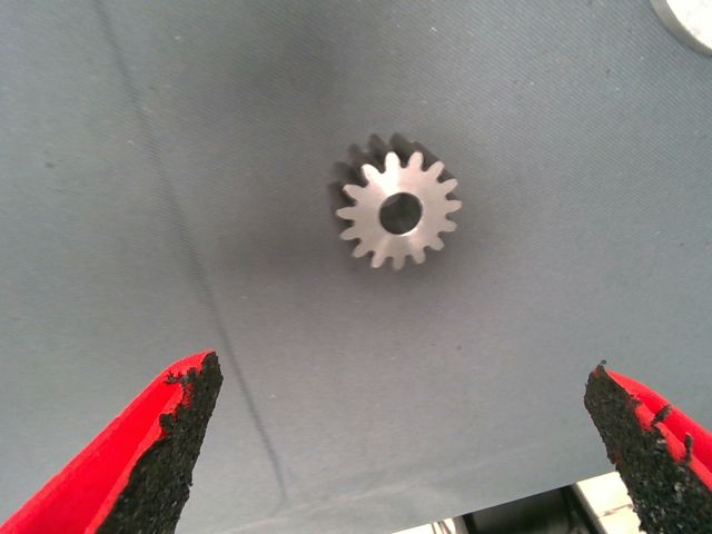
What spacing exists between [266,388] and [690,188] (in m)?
0.209

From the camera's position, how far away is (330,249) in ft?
0.554

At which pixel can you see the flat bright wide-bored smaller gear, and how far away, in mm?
(397,215), 143 mm

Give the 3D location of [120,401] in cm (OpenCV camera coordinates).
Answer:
(-10.4, 5.5, 18.4)

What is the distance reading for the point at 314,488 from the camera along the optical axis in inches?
9.55

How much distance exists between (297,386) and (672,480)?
156mm

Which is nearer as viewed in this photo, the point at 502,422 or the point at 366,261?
the point at 366,261

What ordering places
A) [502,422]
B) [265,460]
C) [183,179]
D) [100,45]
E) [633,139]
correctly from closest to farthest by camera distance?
[100,45] → [183,179] → [633,139] → [265,460] → [502,422]

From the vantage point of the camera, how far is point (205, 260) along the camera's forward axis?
0.526ft

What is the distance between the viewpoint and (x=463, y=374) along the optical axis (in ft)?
0.720

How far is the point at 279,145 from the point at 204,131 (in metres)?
0.024

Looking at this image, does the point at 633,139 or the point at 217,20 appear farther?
the point at 633,139

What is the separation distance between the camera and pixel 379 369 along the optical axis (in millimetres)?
206

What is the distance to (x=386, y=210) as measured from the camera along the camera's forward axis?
0.467 feet

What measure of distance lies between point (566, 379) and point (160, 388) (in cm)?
22.3

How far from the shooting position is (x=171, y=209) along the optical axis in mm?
149

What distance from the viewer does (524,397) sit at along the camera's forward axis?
238mm

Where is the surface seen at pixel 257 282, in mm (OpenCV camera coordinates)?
(-41, 4, 169)
